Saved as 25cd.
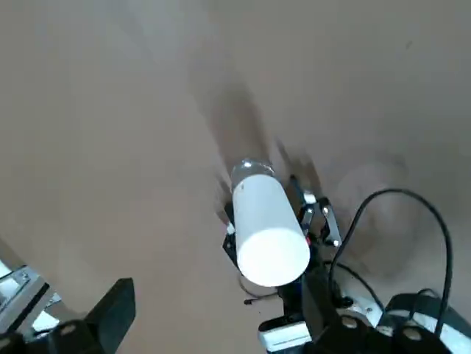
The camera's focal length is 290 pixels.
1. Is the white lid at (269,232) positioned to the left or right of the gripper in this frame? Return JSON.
{"answer": "right"}
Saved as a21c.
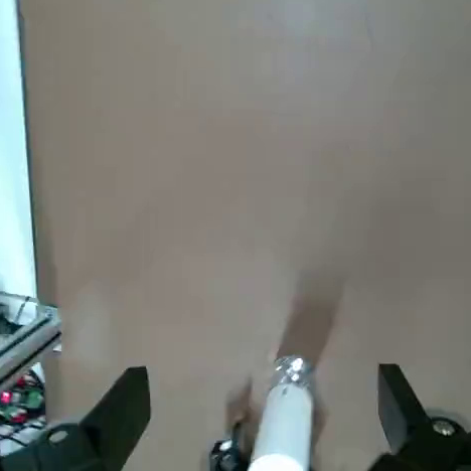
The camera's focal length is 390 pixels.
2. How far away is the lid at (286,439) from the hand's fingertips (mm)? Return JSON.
{"answer_mm": 308}
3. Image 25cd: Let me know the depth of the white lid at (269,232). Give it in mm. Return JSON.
{"answer_mm": 222}
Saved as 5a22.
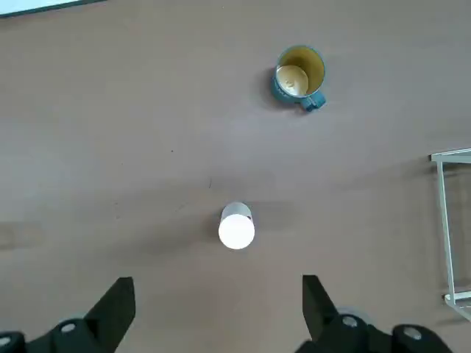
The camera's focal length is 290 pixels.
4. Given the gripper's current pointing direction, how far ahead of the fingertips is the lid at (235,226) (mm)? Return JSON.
{"answer_mm": 279}
